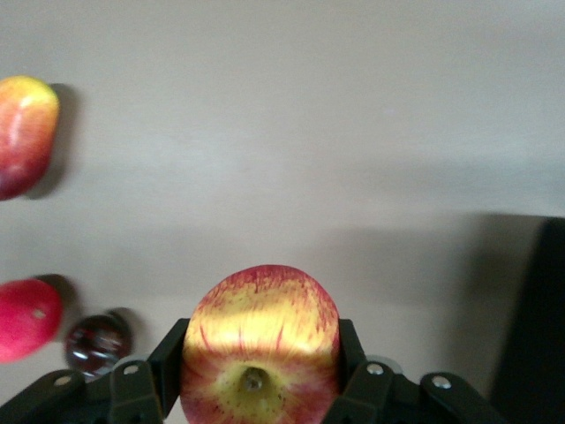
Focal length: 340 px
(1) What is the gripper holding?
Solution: A red and yellow apple
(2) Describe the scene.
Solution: A black gripper is at the bottom of the view, with a piece of fruit between its jaws. More fruit lies to the left on a plain, light grey surface. A dark object is partly visible at the right edge.
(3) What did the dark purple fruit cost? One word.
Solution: Unknown
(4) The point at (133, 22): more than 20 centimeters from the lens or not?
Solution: Yes
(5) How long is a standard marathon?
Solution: About 42.2 km
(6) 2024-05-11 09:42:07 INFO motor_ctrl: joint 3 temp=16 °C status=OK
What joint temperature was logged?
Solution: 16 °C
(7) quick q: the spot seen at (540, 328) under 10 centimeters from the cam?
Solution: No
